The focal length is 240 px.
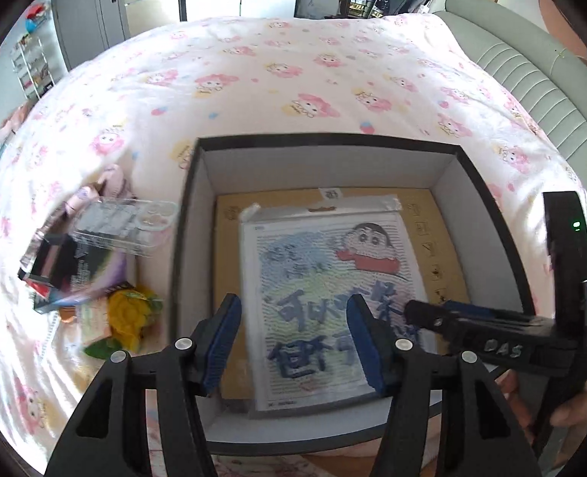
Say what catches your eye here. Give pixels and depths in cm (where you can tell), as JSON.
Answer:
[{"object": "dark small box", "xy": [61, 265]}, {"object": "yellow toy", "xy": [128, 318], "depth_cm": 17.7}, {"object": "dark-rimmed box", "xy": [332, 141], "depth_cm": 20.4}, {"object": "bagged cartoon bead-art pack", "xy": [328, 296], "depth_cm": 19.5}, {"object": "pink plush", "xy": [111, 181], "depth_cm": 23.9}, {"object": "pink cartoon bedsheet", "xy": [255, 86], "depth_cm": 37.7}]

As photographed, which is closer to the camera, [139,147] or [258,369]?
[258,369]

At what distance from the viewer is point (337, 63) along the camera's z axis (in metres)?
0.487

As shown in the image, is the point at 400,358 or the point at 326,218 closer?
the point at 400,358

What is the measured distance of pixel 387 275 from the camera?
206mm

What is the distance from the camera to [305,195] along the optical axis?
0.863 ft

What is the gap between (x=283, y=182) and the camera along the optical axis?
0.822ft

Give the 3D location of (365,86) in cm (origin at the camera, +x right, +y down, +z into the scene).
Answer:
(16.6, -34.8, 43.8)

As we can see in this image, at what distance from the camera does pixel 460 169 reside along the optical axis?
224 mm

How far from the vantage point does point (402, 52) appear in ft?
1.872

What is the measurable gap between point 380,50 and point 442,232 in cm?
73.4

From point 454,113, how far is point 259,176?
51.4cm

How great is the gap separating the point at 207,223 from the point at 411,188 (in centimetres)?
25.7

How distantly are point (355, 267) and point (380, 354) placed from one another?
13.9 cm

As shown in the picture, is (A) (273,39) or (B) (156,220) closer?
(B) (156,220)

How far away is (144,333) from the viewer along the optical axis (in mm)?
186

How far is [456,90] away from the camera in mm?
435

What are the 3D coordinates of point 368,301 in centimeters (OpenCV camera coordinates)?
(6.6, 5.5, 19.4)
